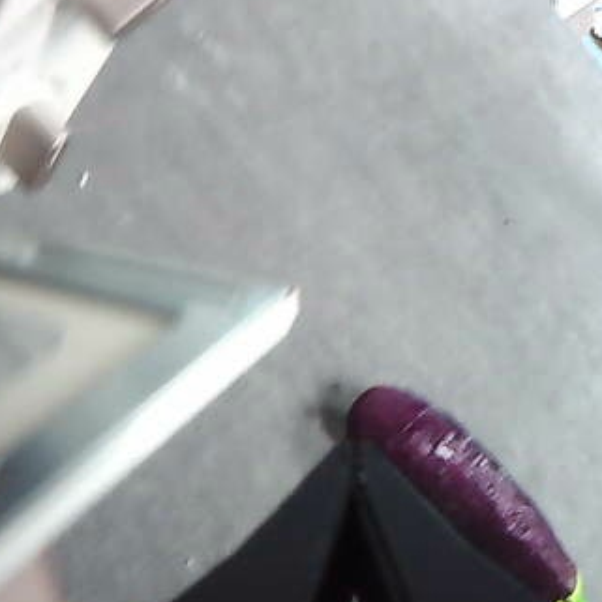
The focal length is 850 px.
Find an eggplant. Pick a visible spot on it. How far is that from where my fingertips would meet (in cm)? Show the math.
Where the fingertips would meet: at (358, 505), depth ≈ 12.3 cm
Eggplant: at (458, 486), depth ≈ 40.2 cm
Ahead = object depth − fingertip depth = 40.2 − 12.3 = 27.9 cm
Right of the fingertips ≈ 4.9 cm
Down from the fingertips ≈ 5.8 cm
Distance = √(ahead² + right² + down²) = √(27.9² + 4.9² + 5.8²) = 28.9 cm
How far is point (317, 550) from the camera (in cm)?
9.6
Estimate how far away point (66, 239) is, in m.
0.372
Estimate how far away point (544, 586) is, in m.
0.405
